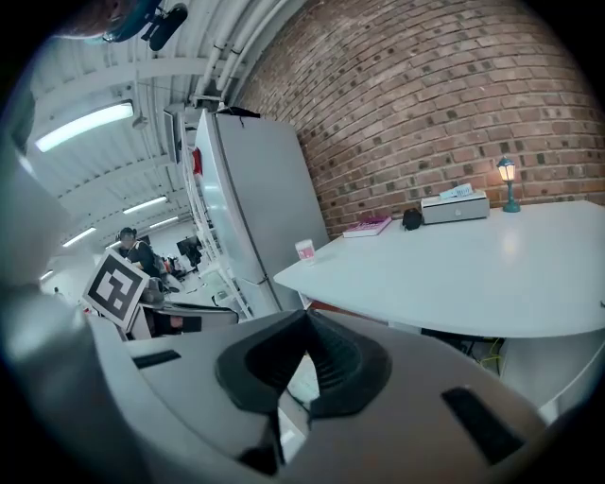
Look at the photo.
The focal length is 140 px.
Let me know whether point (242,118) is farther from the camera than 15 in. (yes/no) yes
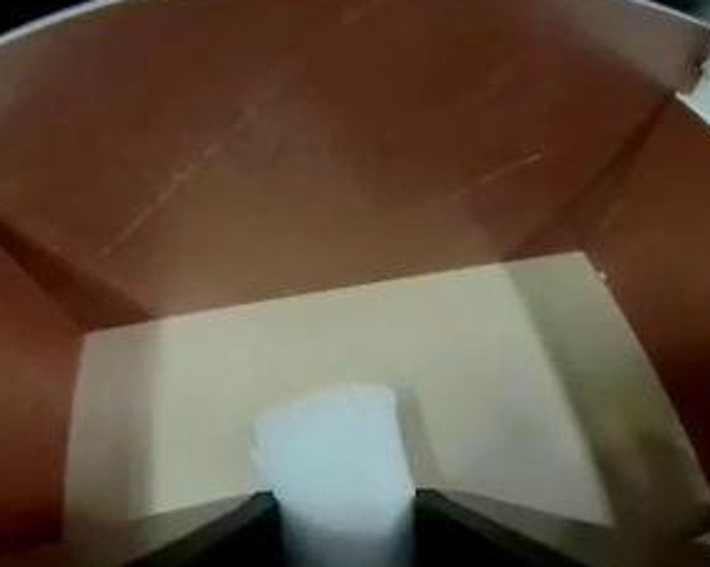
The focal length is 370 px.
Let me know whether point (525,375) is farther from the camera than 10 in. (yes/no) no
